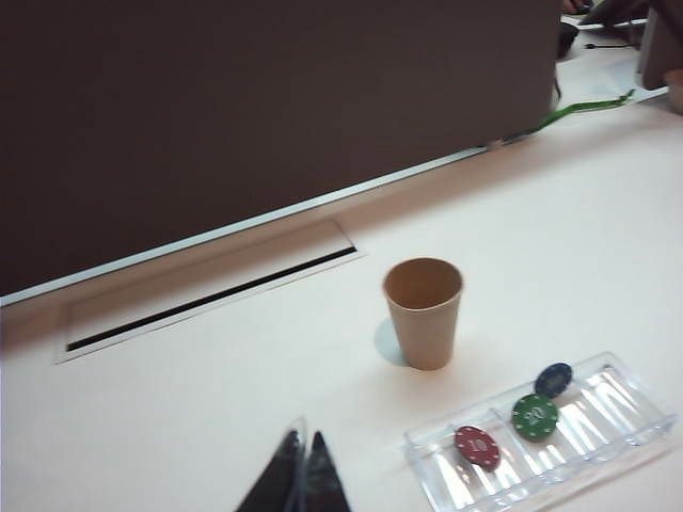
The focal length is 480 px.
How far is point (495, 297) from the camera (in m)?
0.544
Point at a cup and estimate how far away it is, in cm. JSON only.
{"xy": [423, 287], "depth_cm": 48.2}
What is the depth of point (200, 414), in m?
0.469
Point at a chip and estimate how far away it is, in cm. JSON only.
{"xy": [477, 447], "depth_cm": 39.0}
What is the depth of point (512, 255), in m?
0.597
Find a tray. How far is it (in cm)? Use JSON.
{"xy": [613, 426], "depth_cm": 40.5}
